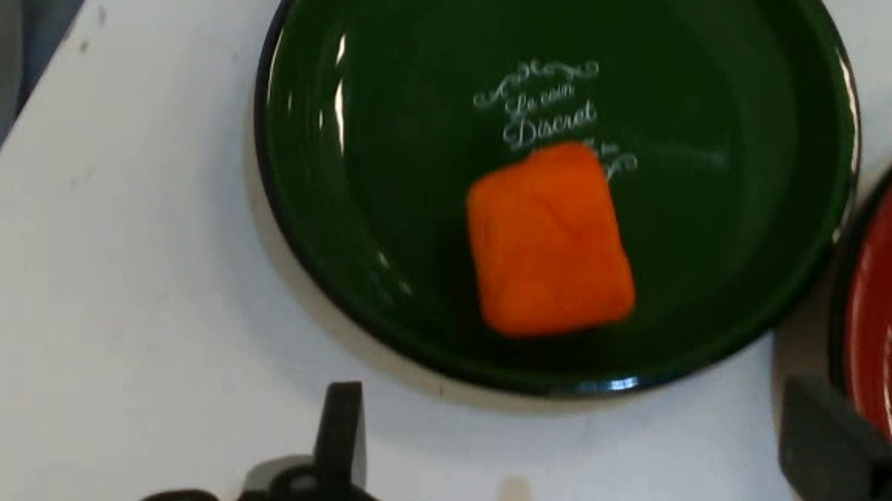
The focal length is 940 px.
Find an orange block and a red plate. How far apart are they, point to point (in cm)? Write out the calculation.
Orange block: at (551, 259), depth ≈ 31.0 cm
Red plate: at (869, 323), depth ≈ 31.3 cm
Offset in the image plane ≈ 10.7 cm
Depth offset = 31.3 - 31.0 = 0.3 cm
Straight-line distance = √(offset in the image plane² + depth offset²) = √(10.7² + 0.3²) = 10.7 cm
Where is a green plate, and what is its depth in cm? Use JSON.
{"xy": [396, 106], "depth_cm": 38.7}
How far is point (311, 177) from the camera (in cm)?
36.4
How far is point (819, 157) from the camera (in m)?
0.35
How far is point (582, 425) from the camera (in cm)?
34.0
